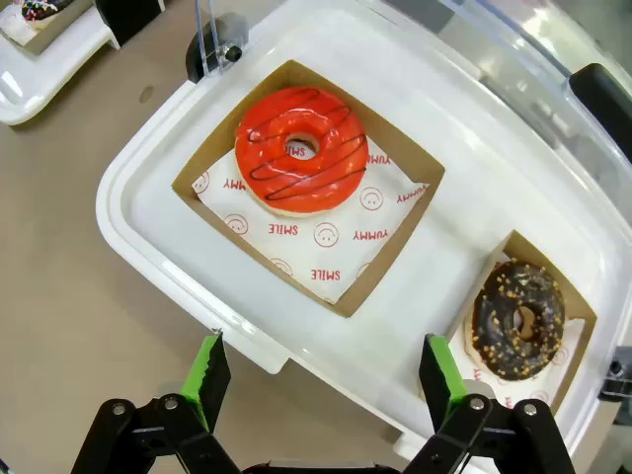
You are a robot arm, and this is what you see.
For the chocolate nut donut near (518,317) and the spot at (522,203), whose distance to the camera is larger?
spot at (522,203)
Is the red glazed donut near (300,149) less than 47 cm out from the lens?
Yep.
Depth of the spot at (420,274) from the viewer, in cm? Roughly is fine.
26
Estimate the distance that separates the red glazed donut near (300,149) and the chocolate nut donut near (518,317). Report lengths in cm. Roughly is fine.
21
